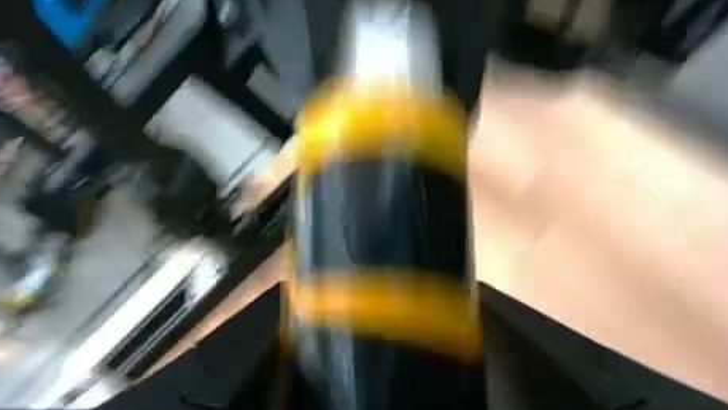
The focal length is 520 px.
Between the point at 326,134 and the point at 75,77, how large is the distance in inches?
16.74

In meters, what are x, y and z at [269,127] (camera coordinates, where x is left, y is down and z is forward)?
(0.197, -0.159, 1.057)

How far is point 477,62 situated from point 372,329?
6.4cm

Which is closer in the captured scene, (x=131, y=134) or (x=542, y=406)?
(x=542, y=406)

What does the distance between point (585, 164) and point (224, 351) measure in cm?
35.3

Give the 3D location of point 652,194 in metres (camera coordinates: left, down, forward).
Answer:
(-0.179, -0.006, 0.329)

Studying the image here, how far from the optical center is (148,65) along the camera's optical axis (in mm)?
974

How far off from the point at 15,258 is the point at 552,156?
15.562 feet

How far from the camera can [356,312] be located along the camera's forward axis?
0.249 ft

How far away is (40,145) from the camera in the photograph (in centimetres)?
98.1

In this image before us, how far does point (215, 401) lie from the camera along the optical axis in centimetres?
5.8

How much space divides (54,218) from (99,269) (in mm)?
1001

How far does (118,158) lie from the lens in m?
0.471

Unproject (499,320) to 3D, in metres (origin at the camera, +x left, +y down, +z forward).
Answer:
(-0.023, 0.019, 0.088)

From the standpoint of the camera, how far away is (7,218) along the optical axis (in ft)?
13.148

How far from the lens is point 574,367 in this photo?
0.069 m

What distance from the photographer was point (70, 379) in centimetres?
59.5

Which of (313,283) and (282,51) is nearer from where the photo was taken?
(313,283)

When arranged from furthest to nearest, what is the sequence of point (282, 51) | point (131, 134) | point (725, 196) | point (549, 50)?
1. point (131, 134)
2. point (725, 196)
3. point (549, 50)
4. point (282, 51)

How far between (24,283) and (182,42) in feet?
13.500

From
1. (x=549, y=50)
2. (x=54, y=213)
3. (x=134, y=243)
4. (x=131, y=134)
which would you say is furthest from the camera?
(x=54, y=213)

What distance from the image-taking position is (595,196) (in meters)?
0.354
